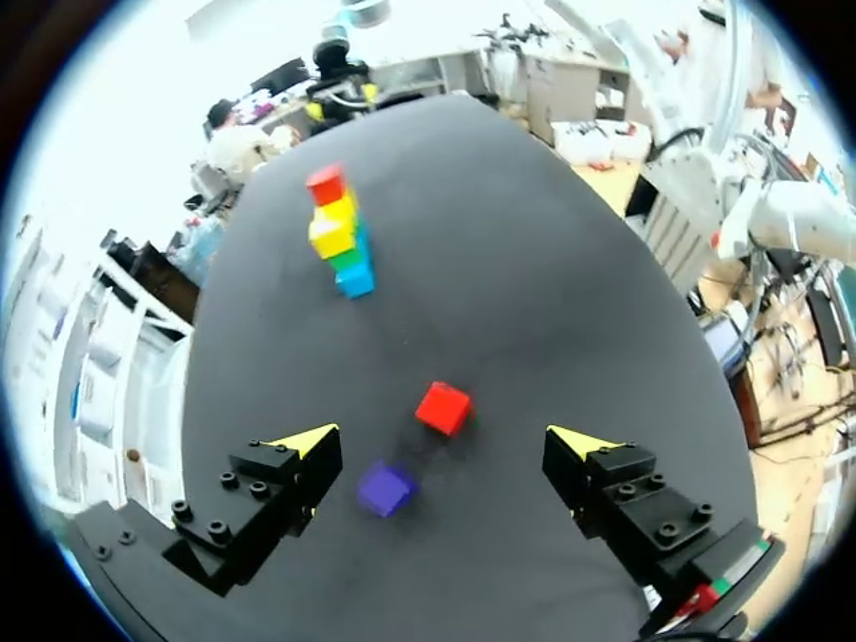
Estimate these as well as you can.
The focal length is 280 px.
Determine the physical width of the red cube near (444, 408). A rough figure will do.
3 cm
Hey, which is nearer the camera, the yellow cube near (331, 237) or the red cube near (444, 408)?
Going with the red cube.
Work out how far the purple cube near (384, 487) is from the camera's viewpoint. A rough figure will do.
The camera is 18 cm from the purple cube near (384, 487).
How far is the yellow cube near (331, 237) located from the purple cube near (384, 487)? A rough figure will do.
About 22 cm apart.
